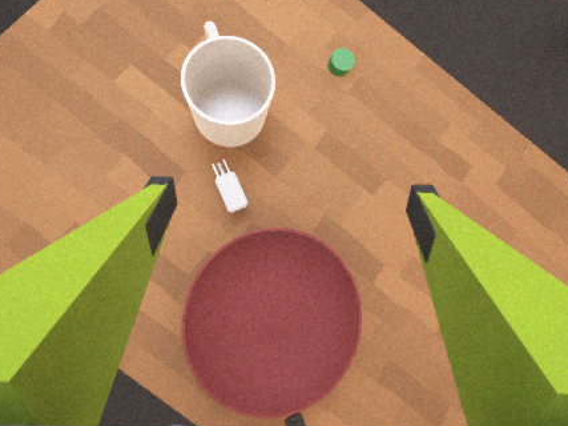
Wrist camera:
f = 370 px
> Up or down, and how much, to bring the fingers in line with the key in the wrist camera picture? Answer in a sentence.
Looking through the wrist camera, the vertical separation between the gripper's forward line and the key is 368 millimeters down.
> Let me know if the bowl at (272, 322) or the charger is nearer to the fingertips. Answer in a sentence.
Of the bowl and the charger, the fingers are closer to the charger.
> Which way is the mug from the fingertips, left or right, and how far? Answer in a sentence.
Lining my fingers up with the mug takes a sideways move of 84 millimeters left.
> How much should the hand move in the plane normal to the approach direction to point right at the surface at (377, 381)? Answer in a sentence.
For the TCP to aim directly at the surface at (377, 381), the required in-plane correction is 93 millimeters right and 353 millimeters down.
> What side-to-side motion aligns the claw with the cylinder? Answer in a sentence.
To be in line with the cylinder, the fingertips should slide 54 millimeters right.
